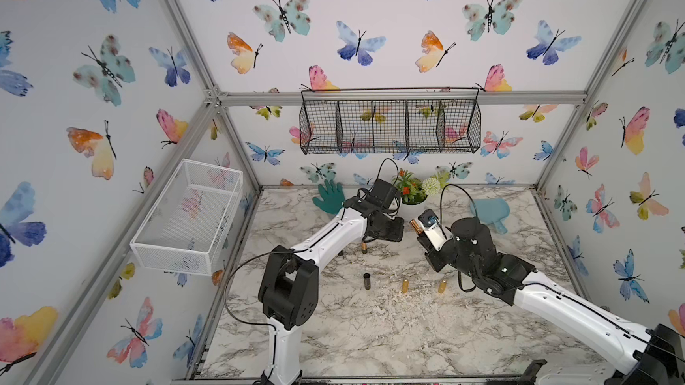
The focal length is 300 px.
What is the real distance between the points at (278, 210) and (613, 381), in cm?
107.5
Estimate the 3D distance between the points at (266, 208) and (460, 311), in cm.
80.5
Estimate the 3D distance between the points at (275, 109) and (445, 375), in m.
0.97
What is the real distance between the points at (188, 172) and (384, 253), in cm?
62.2
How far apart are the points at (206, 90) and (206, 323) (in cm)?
71.9
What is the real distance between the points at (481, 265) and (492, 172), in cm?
76.9
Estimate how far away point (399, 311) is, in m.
0.90
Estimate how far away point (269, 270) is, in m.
0.53
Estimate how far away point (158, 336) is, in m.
0.75
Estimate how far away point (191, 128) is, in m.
0.84
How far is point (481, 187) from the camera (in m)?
1.23
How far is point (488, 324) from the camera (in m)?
0.88
